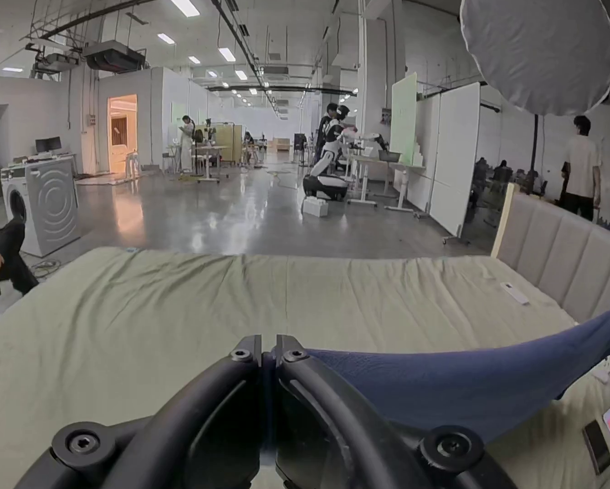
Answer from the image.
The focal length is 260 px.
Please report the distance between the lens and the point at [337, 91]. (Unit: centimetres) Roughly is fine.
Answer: 630 centimetres.
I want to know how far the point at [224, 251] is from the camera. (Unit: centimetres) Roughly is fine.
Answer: 217 centimetres.
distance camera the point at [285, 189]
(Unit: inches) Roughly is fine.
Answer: 184 inches.
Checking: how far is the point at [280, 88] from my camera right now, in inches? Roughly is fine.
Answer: 248 inches.
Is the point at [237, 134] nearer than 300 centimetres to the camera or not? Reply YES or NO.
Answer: NO.
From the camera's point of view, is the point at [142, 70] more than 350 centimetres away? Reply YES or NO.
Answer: YES.
